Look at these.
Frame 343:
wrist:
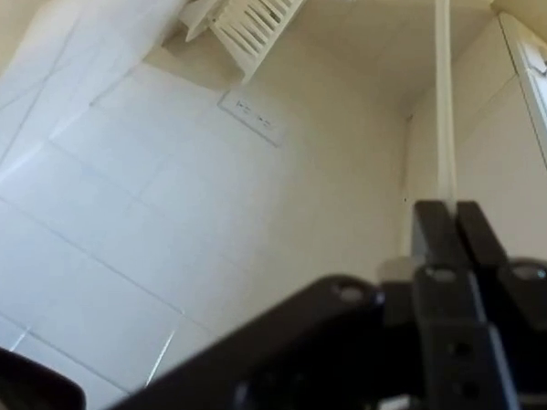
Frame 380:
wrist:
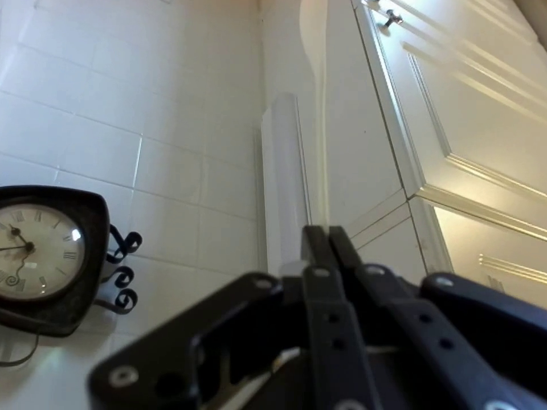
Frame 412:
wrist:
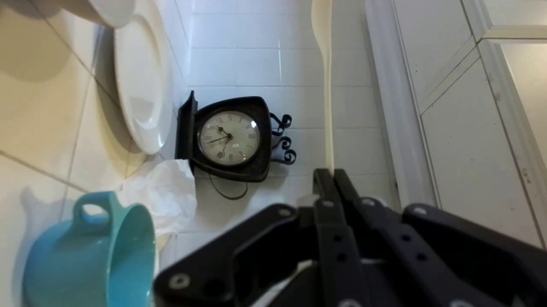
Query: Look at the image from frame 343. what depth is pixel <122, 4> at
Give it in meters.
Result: 0.661 m
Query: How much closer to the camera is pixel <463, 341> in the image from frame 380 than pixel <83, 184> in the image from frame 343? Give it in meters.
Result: 0.672 m
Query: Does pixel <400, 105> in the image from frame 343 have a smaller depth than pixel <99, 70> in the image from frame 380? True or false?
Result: False
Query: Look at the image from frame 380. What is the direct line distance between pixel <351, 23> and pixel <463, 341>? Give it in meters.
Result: 0.683 m
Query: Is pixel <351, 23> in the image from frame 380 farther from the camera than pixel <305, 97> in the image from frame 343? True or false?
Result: False
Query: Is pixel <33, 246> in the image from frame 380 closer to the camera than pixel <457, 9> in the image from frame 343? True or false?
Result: True
